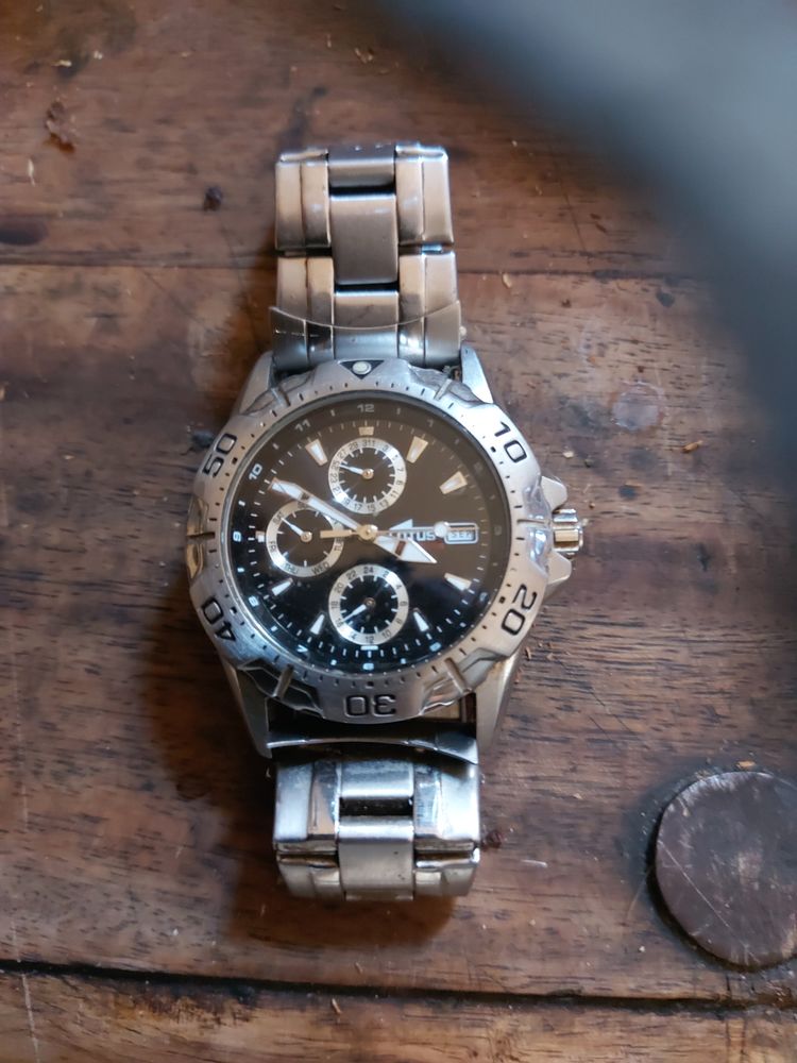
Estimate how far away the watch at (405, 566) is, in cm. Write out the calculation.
Edges: (449, 172), (273, 850)
True size ≈ 9.3 cm
Apparent size = √((449 − 273)² + (850 − 172)²) = 700 px
Focal length ≈ 740 px
Depth = focal length × true size / apparent size = 740 × 9.3 / 700 = 9.8 cm
